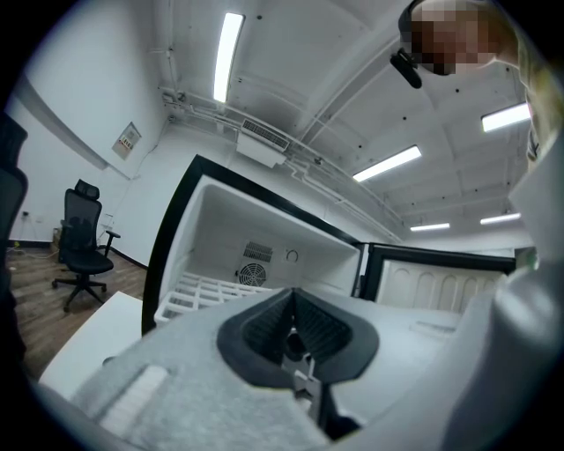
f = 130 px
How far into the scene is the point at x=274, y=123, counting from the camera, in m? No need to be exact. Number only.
2.2

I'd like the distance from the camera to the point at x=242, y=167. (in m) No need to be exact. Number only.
2.6

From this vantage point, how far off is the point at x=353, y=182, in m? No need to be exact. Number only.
3.2

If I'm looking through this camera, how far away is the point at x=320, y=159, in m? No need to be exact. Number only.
2.1

